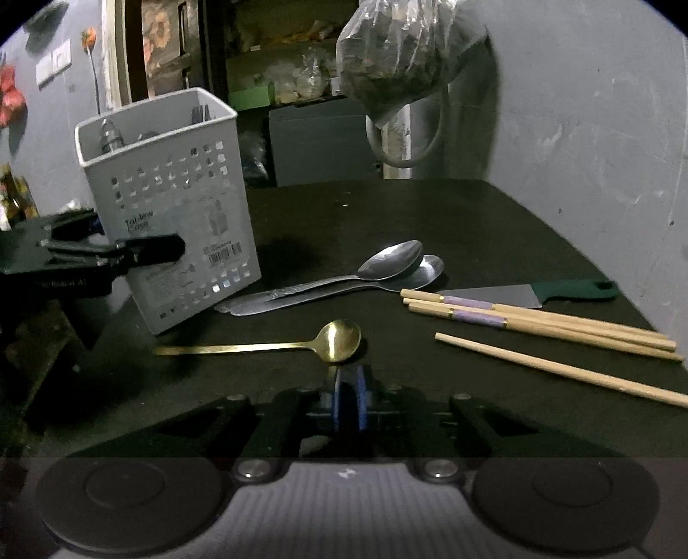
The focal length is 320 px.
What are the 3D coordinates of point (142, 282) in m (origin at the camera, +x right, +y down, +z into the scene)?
(-0.144, -0.011, 0.190)

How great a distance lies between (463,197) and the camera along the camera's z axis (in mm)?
422

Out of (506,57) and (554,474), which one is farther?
(506,57)

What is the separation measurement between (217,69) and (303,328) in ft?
6.13

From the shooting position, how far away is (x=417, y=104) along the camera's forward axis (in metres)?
0.60

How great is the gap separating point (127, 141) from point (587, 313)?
0.40 meters

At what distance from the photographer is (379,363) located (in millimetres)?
185

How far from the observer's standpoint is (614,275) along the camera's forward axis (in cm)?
23.1

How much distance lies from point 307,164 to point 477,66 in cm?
74.4

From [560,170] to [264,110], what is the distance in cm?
176.3

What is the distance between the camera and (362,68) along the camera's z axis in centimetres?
36.6

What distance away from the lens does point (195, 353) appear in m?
0.20

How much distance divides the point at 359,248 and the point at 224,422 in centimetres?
25.1

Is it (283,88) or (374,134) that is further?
(283,88)

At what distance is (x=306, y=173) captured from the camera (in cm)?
108.3

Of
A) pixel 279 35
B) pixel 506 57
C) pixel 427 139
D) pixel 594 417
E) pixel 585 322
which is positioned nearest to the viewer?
pixel 594 417

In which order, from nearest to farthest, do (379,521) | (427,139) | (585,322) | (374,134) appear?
1. (379,521)
2. (585,322)
3. (374,134)
4. (427,139)

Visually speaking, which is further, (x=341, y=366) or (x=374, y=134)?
(x=374, y=134)

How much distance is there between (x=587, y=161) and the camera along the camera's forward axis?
24.2cm

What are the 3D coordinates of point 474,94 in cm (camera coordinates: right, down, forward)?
(23.2, -37.6, 46.8)

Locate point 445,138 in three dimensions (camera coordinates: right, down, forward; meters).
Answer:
(0.212, -0.351, 0.616)

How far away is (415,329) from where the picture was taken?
0.21m

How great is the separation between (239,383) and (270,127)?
103.9 cm
